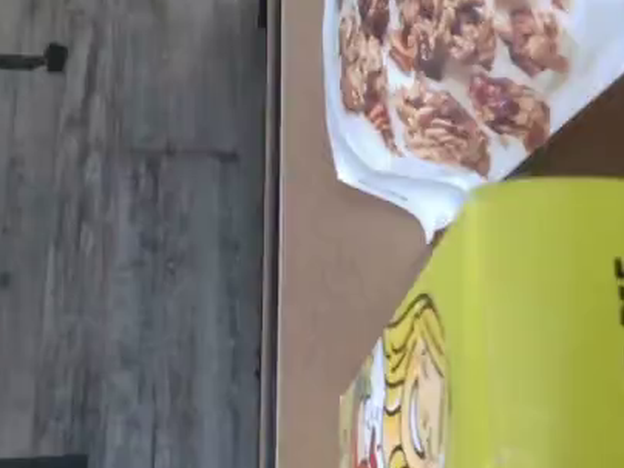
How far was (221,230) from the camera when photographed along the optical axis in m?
1.063

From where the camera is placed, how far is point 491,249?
0.123 meters

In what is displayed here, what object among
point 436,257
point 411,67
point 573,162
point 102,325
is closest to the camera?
point 436,257

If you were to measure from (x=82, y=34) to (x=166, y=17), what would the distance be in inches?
3.89

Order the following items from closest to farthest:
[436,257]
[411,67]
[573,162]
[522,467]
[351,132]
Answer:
[522,467] < [436,257] < [411,67] < [351,132] < [573,162]

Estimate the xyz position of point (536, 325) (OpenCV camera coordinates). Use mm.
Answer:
(29, 12, 118)

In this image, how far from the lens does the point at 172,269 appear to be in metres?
1.042

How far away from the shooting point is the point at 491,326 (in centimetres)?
11.9

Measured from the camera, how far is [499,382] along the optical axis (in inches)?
4.55

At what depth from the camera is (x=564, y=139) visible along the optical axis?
30.7 centimetres

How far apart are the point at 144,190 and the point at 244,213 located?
11.4 cm

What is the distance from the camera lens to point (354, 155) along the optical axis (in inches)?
10.83

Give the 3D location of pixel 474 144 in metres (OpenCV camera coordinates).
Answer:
(0.041, -0.023, 0.236)

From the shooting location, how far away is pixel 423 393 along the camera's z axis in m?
0.153

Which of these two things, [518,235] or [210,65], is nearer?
[518,235]

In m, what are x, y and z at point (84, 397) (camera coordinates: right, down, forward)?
(-0.236, 0.171, 0.983)

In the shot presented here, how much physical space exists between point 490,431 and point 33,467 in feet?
3.010

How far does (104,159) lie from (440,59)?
0.905m

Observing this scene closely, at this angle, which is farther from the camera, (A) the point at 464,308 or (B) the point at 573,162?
(B) the point at 573,162

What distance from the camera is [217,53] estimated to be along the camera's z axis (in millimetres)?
1147

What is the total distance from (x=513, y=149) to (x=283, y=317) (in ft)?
0.297

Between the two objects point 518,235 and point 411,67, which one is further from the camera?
point 411,67
